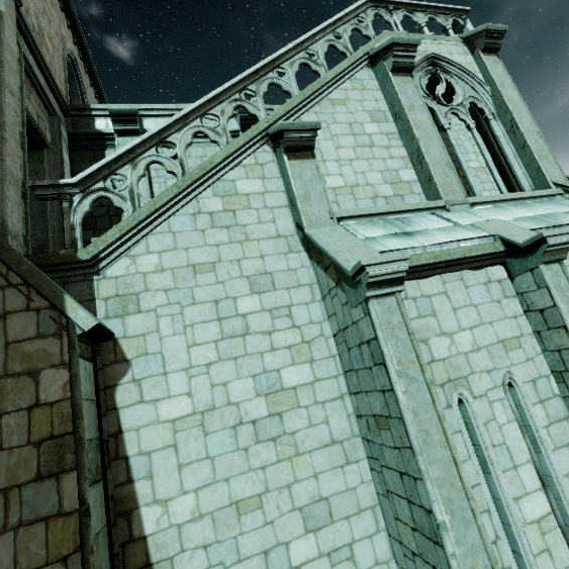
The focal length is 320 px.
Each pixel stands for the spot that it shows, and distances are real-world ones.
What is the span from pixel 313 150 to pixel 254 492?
5.94 meters

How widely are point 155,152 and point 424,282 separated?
527cm

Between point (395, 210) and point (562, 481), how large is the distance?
4988 millimetres

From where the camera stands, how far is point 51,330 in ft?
13.6

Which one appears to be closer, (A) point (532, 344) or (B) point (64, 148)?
(A) point (532, 344)

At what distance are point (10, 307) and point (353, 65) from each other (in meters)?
8.46

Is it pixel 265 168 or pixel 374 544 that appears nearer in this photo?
pixel 374 544

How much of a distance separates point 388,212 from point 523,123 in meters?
5.22

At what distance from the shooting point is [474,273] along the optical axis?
5.38 metres

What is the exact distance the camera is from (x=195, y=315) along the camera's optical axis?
524 centimetres

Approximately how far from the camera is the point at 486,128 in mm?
8978

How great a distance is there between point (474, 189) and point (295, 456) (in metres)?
7.05

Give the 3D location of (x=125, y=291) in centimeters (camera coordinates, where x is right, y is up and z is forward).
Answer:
(-248, -12, 519)

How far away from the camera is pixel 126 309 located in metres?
5.09

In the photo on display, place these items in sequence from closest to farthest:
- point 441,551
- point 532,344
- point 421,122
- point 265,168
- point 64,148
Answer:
point 441,551, point 532,344, point 265,168, point 421,122, point 64,148

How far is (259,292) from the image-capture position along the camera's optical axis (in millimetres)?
5589

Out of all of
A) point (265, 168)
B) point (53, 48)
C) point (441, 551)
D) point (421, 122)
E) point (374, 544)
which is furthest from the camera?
point (53, 48)

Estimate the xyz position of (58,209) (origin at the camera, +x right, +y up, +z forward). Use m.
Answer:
(-4.87, 1.60, 7.27)

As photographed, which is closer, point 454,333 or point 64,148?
point 454,333

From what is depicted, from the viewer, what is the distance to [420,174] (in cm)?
715

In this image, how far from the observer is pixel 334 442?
493 centimetres

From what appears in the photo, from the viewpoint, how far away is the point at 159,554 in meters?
4.06

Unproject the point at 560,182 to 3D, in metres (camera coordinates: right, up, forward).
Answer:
(6.50, 2.39, 7.45)
